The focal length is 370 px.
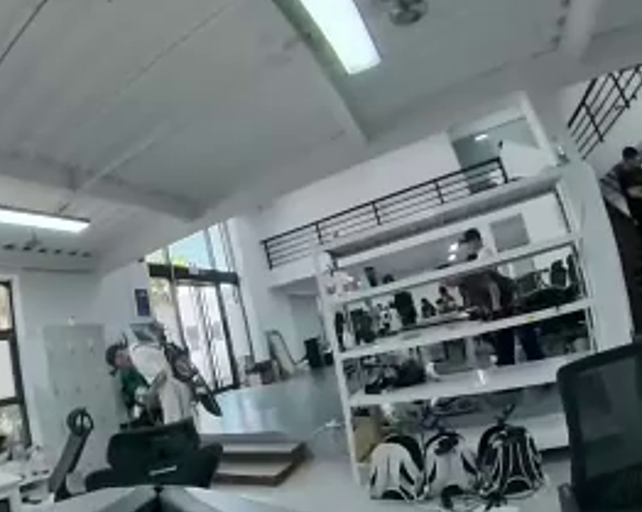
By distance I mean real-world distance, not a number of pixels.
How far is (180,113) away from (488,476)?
311.4cm

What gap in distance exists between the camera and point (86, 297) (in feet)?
14.185

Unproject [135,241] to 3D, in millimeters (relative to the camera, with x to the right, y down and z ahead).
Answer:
(-2271, -237, 4272)

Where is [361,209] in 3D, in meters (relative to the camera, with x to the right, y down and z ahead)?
(0.934, -1.059, 9.041)

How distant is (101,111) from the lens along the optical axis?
205.7 cm

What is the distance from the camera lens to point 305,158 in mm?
3693

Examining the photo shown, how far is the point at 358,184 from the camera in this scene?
9.090 metres

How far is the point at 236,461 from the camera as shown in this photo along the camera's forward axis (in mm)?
3242

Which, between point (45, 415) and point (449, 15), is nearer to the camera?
point (449, 15)

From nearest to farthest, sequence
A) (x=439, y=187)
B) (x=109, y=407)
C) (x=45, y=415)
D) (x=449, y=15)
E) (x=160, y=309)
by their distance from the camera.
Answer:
(x=449, y=15)
(x=45, y=415)
(x=109, y=407)
(x=160, y=309)
(x=439, y=187)

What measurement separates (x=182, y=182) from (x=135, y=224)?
1.195m

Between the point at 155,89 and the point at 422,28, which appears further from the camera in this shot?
the point at 422,28

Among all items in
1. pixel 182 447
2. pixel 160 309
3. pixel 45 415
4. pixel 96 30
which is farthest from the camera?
pixel 160 309

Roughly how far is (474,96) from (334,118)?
3.952ft

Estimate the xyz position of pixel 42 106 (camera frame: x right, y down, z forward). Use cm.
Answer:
(-157.4, -99.9, 176.2)

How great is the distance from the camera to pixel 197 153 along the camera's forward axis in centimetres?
301.9

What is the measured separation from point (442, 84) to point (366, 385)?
2.528 metres

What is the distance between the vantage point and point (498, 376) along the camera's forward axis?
2784mm

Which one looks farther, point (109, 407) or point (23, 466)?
point (109, 407)

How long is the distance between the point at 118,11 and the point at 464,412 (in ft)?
11.927

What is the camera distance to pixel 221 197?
156.52 inches

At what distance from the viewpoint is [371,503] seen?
91.85 inches

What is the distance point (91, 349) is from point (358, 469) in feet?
10.669
